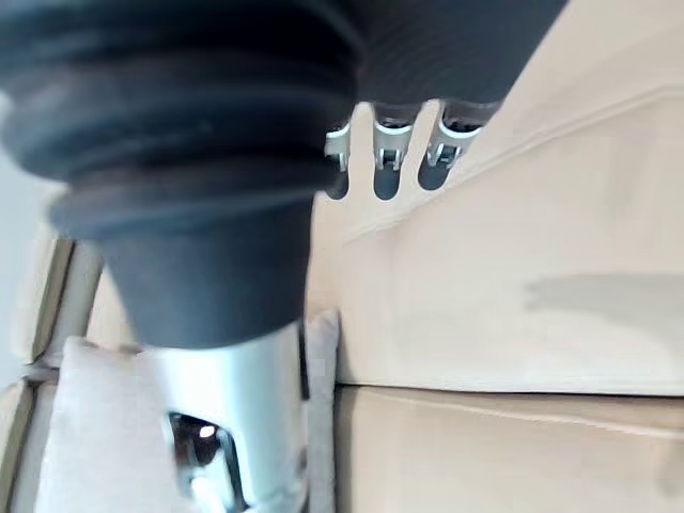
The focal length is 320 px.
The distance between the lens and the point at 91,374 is 40.6 cm.
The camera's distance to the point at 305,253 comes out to 7.0 cm.
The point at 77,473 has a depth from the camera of 35.2 cm.
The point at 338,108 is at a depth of 5.9 cm.
